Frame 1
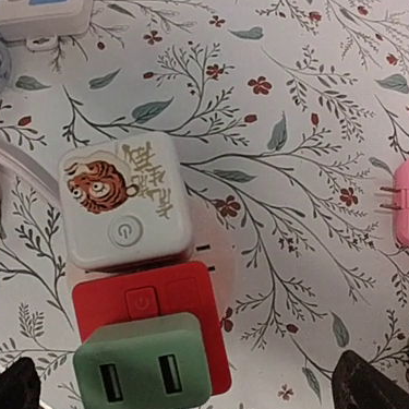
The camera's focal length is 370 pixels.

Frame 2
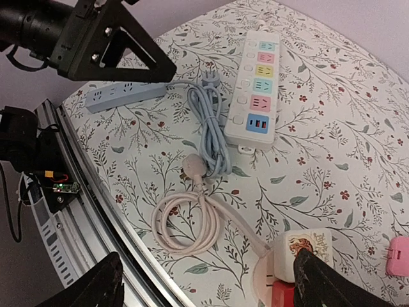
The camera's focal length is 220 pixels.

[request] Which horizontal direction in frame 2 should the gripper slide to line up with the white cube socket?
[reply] right
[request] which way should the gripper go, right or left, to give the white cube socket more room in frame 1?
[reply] right
